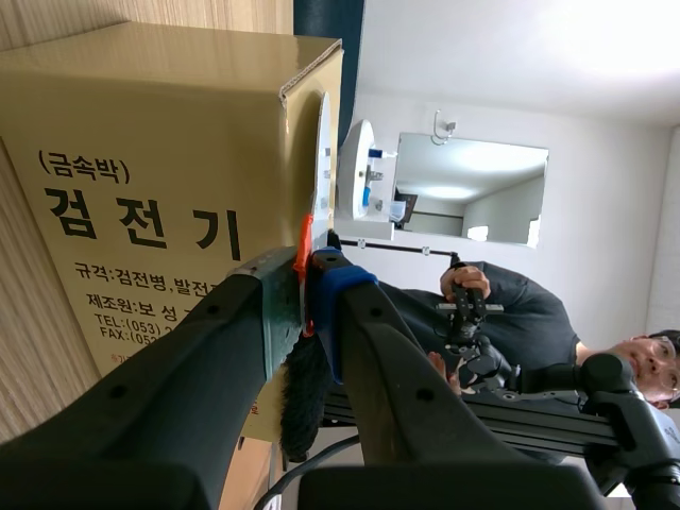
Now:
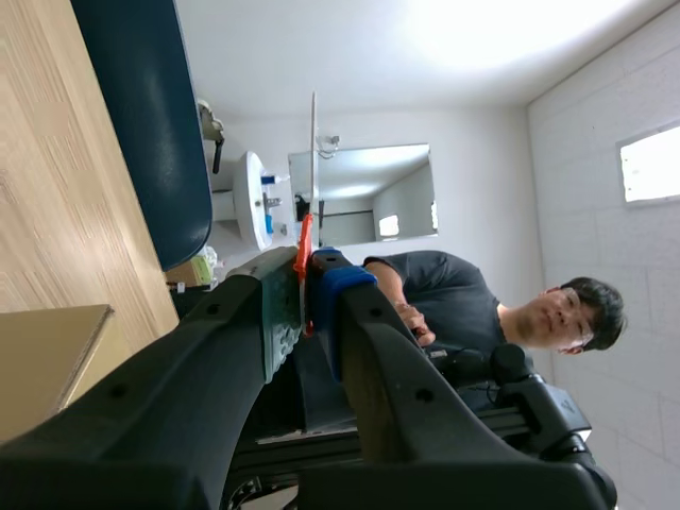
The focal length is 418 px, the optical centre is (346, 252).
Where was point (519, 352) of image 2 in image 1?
[617, 364]
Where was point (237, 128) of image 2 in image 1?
[358, 98]
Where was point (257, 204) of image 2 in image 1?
[360, 174]
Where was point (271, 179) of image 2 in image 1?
[378, 153]
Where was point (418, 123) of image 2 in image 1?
[542, 127]
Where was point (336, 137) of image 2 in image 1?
[452, 124]
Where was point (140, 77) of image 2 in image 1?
out of view
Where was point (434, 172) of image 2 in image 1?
[546, 184]
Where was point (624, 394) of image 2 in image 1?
out of view
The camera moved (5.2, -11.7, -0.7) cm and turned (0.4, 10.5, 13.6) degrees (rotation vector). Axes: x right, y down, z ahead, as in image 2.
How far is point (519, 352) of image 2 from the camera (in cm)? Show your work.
Match in image 1: (617, 364)
Lens distortion: small
Without the rotation = (617, 364) rotated by (-0.4, -10.5, -13.6) degrees = (536, 304)
Parallax in y = 304 - 352 = -48 px
Pixels from centre = 304 - 252 = 52 px
Depth = (focal length * move down - pixels from centre * move ahead) / parallax = (418 * (-11.7) - 52 * (-0.7)) / (-48) = (-4890.6 - (-36.4)) / (-48) = -4854.2 / (-48) = 101.1 cm
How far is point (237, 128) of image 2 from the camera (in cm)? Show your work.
Match in image 1: (358, 98)
Lens distortion: small
Without the rotation = (358, 98) rotated by (-0.4, -10.5, -13.6) degrees = (245, 109)
Parallax in y = 109 - 128 = -19 px
Pixels from centre = 109 - 252 = -143 px
Depth = (focal length * move down - pixels from centre * move ahead) / parallax = (418 * (-11.7) - (-143) * (-0.7)) / (-19) = (-4890.6 - 100.1) / (-19) = -4990.7 / (-19) = 262.7 cm
